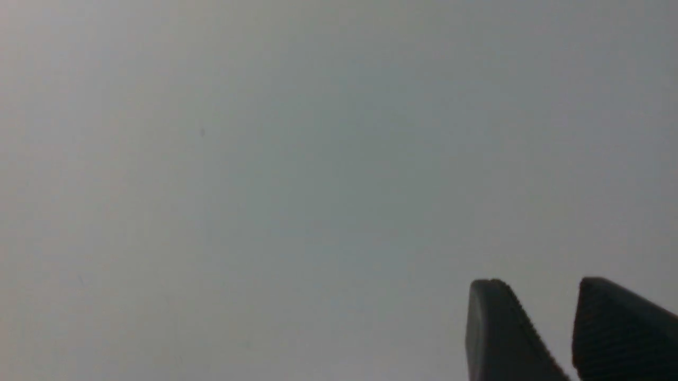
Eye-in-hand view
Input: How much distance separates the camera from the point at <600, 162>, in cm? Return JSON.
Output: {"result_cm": 38}
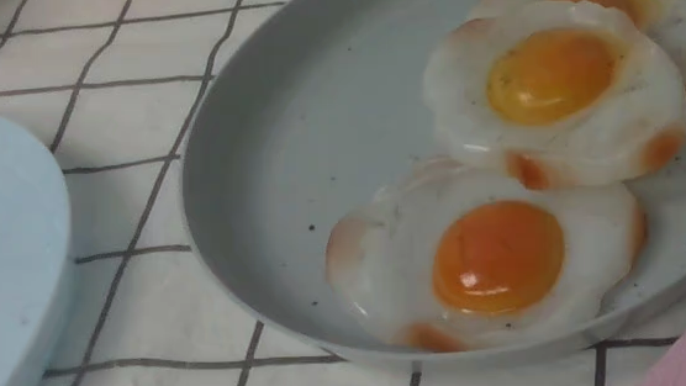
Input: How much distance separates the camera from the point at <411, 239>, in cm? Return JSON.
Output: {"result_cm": 31}
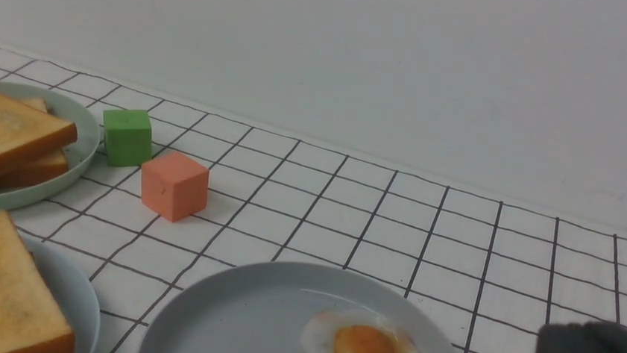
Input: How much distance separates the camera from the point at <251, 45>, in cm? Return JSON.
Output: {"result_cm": 63}
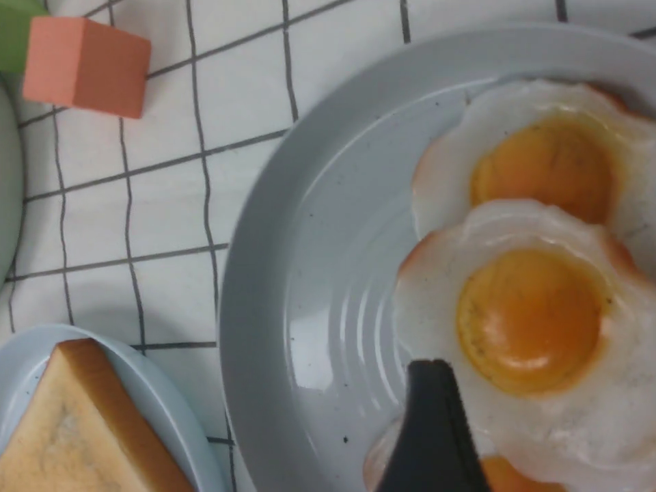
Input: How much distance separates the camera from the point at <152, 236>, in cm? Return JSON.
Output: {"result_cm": 28}
